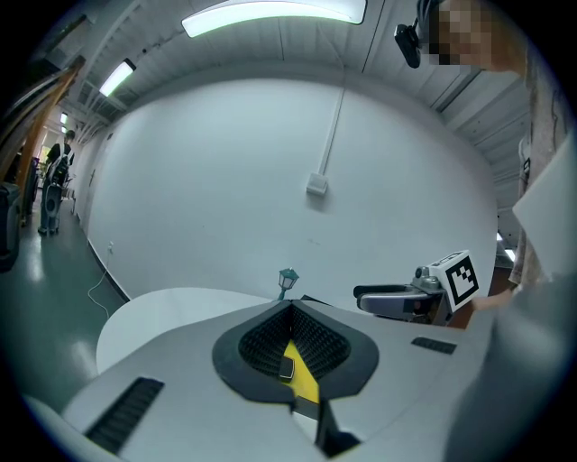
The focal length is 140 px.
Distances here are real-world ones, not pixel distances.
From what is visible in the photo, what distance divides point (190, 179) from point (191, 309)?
738 mm

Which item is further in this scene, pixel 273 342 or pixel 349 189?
pixel 349 189

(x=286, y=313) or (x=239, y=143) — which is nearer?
(x=286, y=313)

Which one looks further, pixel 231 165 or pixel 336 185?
pixel 231 165

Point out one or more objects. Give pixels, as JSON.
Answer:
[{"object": "compact", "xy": [285, 366]}]

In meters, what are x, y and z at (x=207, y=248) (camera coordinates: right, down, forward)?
(-0.432, 0.092, 0.669)

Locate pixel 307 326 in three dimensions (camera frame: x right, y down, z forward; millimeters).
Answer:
(14, 66, 82)

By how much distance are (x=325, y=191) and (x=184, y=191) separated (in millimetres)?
818

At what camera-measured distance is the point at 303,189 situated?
642 millimetres

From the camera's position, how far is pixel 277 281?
630mm

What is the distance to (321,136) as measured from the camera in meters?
0.648

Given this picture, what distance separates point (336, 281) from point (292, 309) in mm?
580

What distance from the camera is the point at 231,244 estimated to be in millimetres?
659

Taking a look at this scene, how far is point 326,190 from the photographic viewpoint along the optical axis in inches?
24.95

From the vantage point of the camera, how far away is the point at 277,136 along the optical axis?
66.9 cm

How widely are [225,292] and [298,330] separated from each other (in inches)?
21.76

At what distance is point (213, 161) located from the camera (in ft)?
2.280

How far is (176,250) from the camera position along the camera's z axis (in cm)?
68.9
